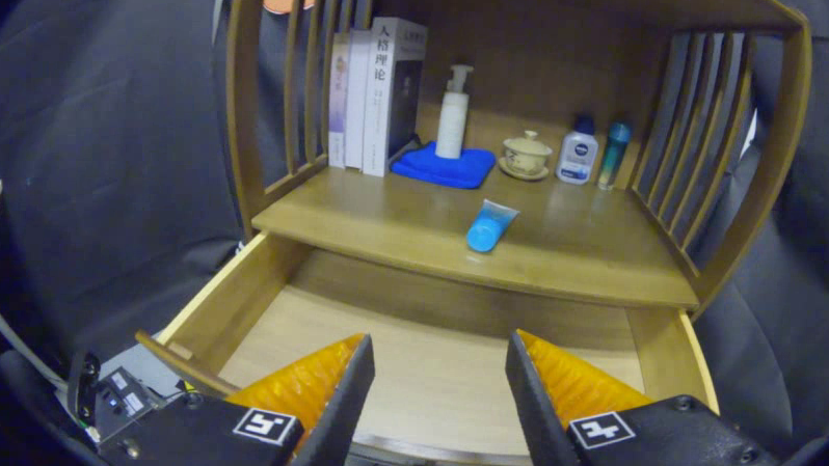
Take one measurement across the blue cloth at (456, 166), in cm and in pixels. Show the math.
Physical size ≈ 14.2 cm
Edges: (398, 158), (489, 171)
Apparent size = √((489 - 398)² + (171 - 158)²) = 92 px
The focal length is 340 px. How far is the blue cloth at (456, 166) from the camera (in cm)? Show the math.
Distance from the camera = focal length × physical size / apparent size = 340 × 14.2 / 92 = 52.5 cm
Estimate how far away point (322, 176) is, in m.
0.466
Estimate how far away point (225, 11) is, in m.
0.668
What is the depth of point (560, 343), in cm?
36.2
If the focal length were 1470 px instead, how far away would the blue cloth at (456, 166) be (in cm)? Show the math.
Distance from the camera = focal length × physical size / apparent size = 1470 × 14.2 / 92 = 226.9 cm
